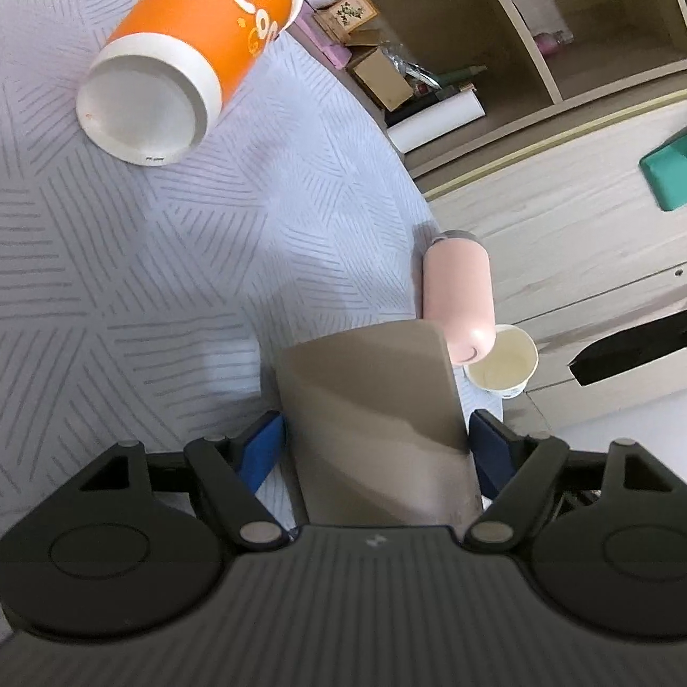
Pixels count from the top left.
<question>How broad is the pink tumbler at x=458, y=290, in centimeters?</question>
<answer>6</answer>
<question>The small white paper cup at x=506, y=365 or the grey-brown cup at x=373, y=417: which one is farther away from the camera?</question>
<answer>small white paper cup</answer>
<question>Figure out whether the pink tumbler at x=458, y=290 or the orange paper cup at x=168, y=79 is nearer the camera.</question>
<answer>orange paper cup</answer>
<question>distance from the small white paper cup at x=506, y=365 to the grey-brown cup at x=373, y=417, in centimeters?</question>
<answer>28</answer>
